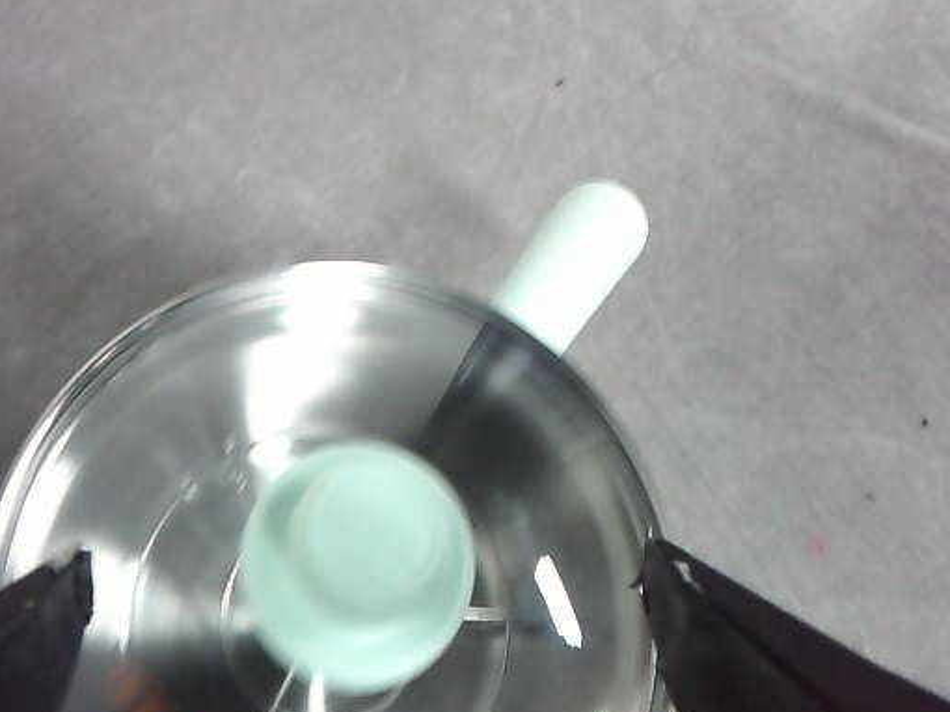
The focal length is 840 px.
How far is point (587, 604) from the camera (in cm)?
21.9
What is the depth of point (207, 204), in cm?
39.1
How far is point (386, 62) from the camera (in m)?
0.436
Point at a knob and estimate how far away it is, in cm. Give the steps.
Location: (358, 563)
Endpoints: (293, 663), (427, 462)
Apparent span = √((427 - 293)² + (663 - 462)²) = 242 px
Physical span ≈ 4.7 cm
Distance = focal length × physical span / apparent span = 840 × 4.7 / 242 = 16.3 cm
